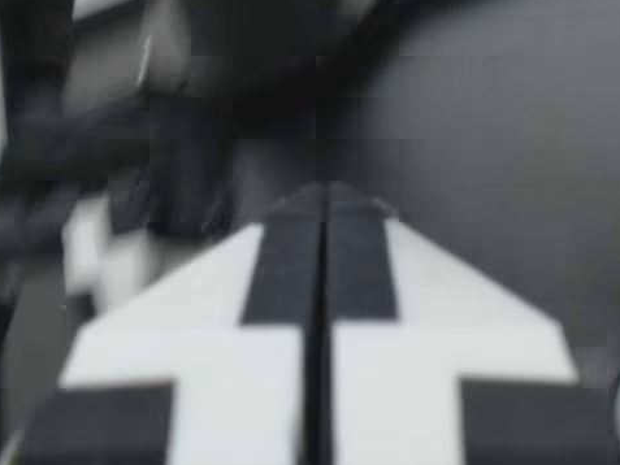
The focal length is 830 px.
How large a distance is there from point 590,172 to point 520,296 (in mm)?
92

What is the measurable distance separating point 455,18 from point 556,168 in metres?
0.19

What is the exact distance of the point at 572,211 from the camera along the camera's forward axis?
42.9cm

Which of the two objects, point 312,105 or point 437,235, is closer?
point 437,235

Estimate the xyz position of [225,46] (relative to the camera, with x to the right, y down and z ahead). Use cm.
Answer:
(-6.0, -13.4, 59.0)

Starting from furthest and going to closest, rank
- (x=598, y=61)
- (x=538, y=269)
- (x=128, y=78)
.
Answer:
(x=128, y=78) > (x=598, y=61) > (x=538, y=269)

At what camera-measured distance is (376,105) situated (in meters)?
0.55

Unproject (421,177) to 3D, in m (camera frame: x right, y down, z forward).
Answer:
(0.066, -0.032, 0.486)

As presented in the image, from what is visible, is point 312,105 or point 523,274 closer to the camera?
point 523,274

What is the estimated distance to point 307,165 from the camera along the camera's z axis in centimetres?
53.0

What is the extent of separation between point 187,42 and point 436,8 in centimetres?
18.7

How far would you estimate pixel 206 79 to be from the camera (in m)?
0.60

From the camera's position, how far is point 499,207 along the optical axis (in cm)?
44.9

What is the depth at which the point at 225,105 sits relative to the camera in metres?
0.58

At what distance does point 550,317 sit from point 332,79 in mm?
272

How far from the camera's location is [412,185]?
1.587ft

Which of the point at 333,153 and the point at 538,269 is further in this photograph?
the point at 333,153

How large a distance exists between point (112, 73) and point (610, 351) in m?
0.49

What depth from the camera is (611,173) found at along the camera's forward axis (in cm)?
44.1

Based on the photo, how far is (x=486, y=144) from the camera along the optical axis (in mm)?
488

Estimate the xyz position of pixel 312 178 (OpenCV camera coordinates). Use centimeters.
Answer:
(0.2, -3.4, 51.8)

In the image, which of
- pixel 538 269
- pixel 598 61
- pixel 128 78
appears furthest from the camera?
pixel 128 78

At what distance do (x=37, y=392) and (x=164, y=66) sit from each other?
0.902 feet
